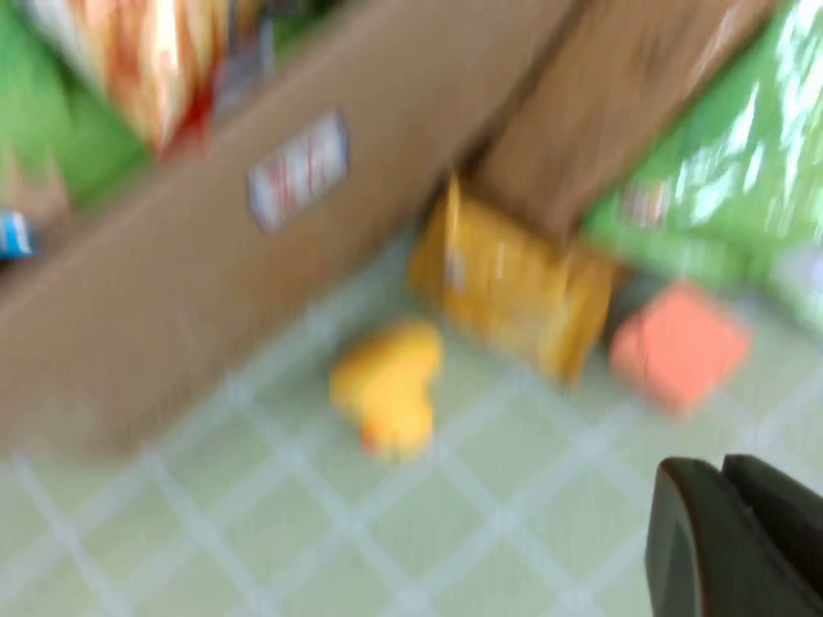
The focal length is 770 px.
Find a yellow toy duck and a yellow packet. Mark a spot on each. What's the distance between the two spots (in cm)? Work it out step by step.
Yellow toy duck: at (381, 379), depth ≈ 29.1 cm
Yellow packet: at (533, 298), depth ≈ 29.1 cm
Difference across the image ≈ 6.5 cm
Depth difference = 29.1 - 29.1 = 0.0 cm
Total distance = √(difference across the image² + depth difference²) = √(6.5² + 0.0²) = 6.5 cm
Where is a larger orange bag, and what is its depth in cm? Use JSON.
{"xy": [152, 54], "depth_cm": 19.8}
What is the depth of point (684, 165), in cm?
27.5
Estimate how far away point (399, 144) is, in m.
0.271
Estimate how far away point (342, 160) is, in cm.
25.3
